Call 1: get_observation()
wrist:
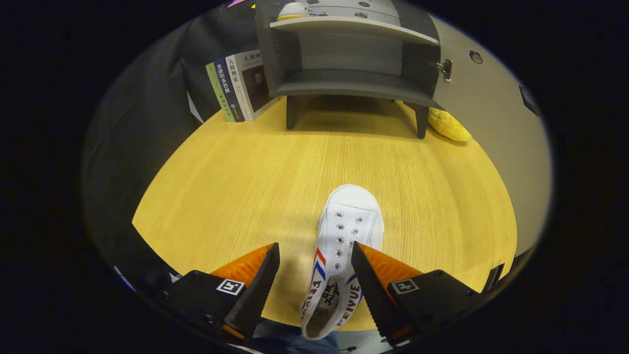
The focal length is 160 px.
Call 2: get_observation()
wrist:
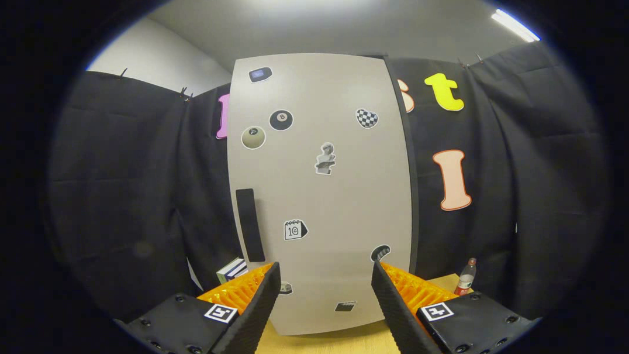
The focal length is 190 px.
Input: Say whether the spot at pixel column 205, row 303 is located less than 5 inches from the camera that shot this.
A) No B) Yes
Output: B)
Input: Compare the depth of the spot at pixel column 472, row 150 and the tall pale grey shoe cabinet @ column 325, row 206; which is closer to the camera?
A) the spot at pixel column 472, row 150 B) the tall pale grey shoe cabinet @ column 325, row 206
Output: B)
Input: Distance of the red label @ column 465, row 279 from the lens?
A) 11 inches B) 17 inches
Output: B)
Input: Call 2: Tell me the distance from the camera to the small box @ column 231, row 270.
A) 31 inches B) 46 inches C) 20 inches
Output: C)
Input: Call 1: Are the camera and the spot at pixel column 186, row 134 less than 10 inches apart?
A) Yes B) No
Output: B)
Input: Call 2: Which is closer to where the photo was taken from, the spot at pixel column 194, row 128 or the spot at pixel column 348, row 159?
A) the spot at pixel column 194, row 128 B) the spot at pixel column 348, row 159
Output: B)
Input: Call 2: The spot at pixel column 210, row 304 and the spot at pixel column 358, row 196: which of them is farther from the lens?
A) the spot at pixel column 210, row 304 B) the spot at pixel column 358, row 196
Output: B)
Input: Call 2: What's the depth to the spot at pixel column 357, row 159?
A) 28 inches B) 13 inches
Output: B)
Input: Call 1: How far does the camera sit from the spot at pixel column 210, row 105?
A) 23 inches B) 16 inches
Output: A)
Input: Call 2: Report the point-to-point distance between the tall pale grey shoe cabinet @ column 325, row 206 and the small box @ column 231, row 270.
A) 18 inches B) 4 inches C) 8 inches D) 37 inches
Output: A)
